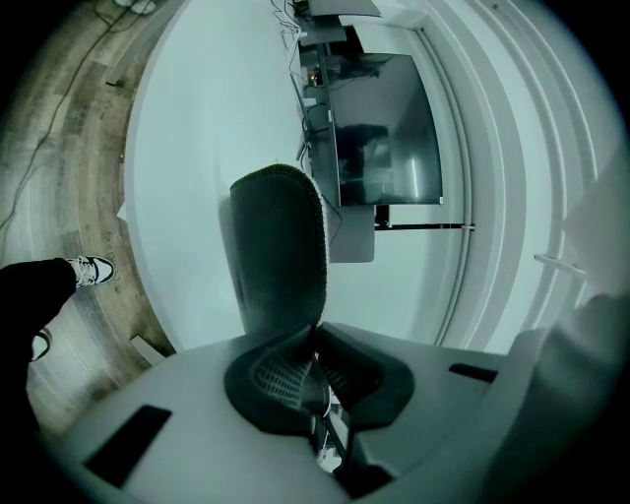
**what is distance between point (288, 136) and point (261, 145)
(in inches) No need to be exact.**
7 inches

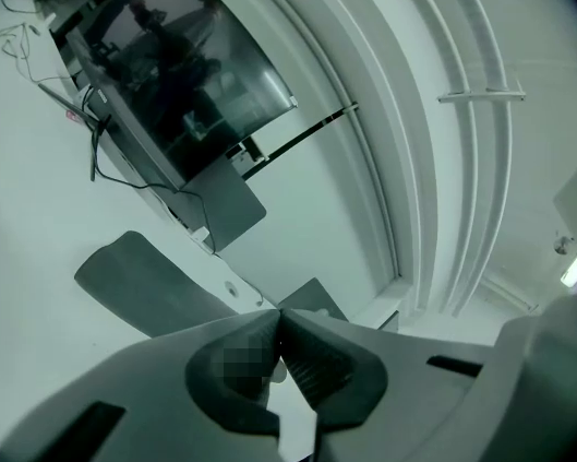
**what is distance between the dark mat at (133, 286) and point (365, 208)
(in inches) No need to be exact.**
52 inches

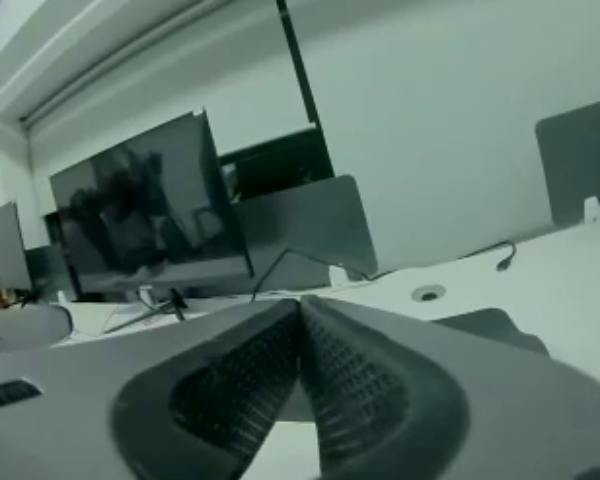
**what is distance between point (256, 82) and the mat at (487, 328)
(in inches) No need to be exact.**
39 inches

